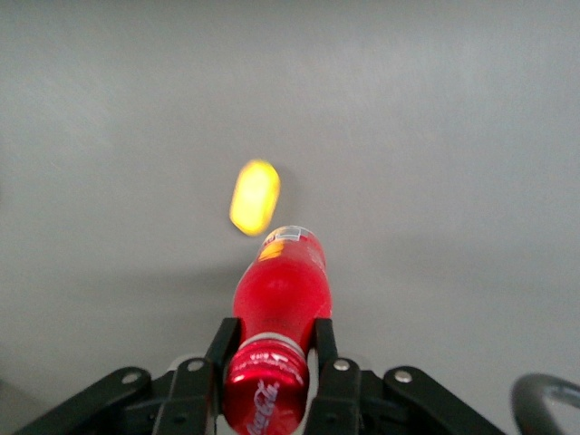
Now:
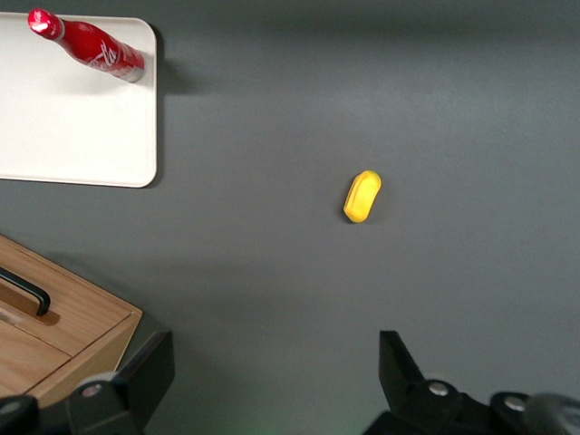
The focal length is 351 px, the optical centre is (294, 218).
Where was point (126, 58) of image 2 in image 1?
out of view
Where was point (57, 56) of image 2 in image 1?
out of view
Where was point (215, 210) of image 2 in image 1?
[71, 236]
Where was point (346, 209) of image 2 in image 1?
[233, 218]
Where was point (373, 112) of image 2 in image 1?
[261, 83]
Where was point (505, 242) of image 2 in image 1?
[461, 241]
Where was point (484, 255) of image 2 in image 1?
[435, 260]
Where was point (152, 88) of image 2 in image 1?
out of view
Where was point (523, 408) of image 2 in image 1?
on the gripper
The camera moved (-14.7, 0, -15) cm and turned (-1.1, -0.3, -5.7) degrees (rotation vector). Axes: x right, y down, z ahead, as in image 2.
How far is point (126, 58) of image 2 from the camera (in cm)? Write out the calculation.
Same point in image 1: out of view, so can't triangulate
Depth ~ 50.6 cm
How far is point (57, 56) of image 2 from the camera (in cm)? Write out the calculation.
Same point in image 1: out of view, so can't triangulate
Depth ~ 56.3 cm
